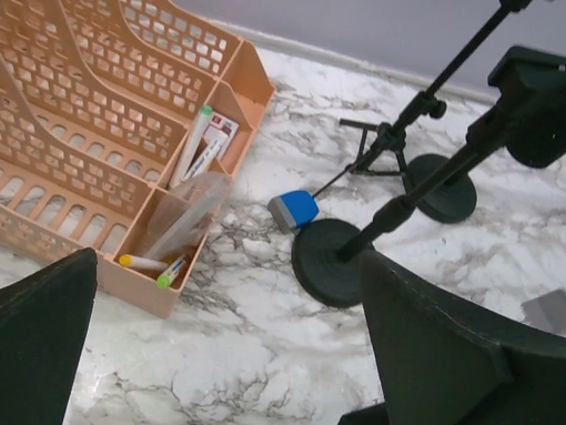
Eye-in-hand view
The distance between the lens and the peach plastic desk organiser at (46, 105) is 49.8 cm.
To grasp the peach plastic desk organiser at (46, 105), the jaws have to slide left.
